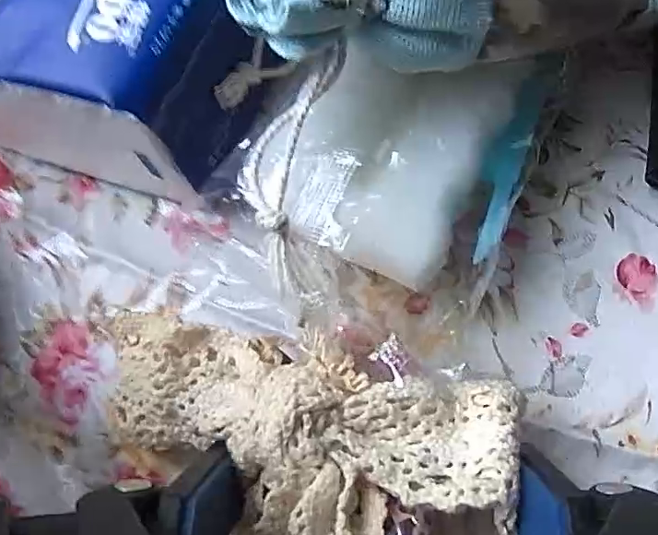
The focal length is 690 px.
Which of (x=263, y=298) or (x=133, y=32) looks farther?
(x=263, y=298)

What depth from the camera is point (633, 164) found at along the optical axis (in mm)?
177

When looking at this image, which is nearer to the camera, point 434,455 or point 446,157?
point 434,455

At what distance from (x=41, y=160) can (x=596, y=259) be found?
167 millimetres

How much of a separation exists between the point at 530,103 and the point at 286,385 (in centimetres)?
8.8

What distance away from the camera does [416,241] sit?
0.483ft

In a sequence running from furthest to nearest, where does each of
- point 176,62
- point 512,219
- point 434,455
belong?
point 512,219 > point 176,62 > point 434,455

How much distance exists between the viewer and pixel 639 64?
18.7 centimetres

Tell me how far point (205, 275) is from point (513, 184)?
8.4 cm

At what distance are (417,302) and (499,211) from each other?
1.12 inches

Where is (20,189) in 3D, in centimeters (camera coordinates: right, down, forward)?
(-9.7, -2.5, 20.2)

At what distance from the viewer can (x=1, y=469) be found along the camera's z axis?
17.4 centimetres

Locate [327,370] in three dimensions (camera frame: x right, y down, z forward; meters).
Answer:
(0.000, 0.021, 0.138)

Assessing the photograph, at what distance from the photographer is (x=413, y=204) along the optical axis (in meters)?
0.148

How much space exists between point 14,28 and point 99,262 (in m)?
0.070

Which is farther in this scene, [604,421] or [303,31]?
[604,421]

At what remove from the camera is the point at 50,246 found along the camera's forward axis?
194 millimetres

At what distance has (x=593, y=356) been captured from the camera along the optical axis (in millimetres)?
162

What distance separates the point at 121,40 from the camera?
14.6 cm

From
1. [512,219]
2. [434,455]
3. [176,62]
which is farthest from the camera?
[512,219]

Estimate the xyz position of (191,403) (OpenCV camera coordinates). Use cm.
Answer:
(-3.0, 2.9, 14.6)

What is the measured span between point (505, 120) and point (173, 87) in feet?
0.251

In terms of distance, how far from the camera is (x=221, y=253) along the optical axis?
18.5 centimetres
